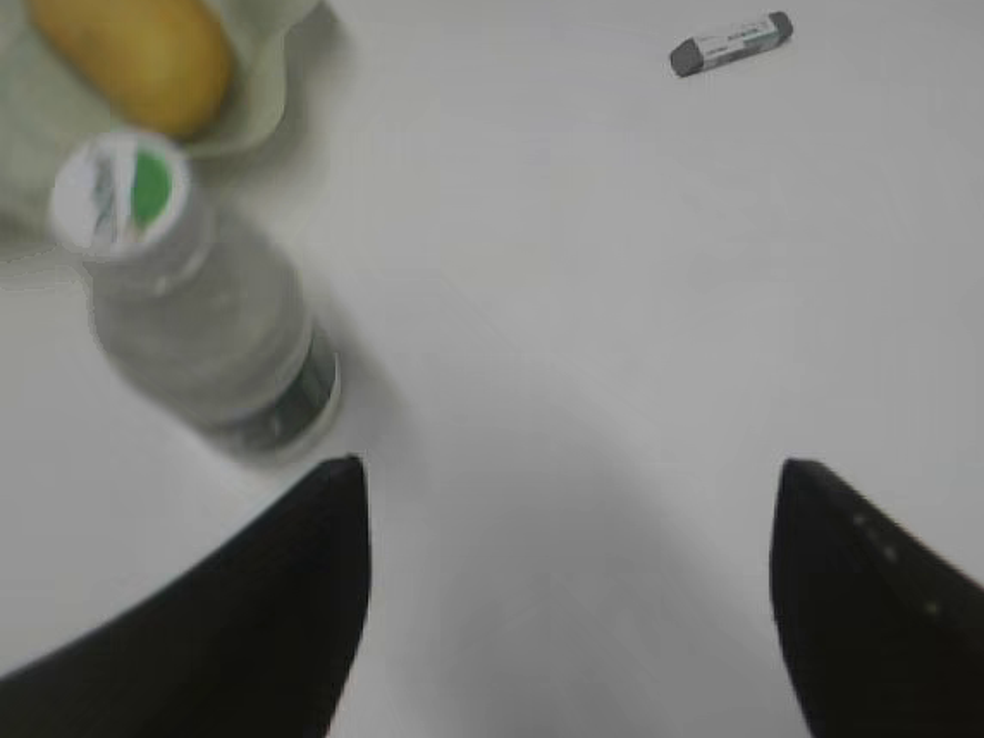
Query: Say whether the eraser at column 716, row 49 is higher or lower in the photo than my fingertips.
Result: Higher
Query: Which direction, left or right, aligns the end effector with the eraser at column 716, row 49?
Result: Right
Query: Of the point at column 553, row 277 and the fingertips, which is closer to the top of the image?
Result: The point at column 553, row 277
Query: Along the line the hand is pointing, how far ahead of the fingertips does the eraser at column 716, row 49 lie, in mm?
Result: 340 millimeters
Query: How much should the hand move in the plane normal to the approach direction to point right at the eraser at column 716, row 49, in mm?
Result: Right: 78 millimeters, up: 39 millimeters
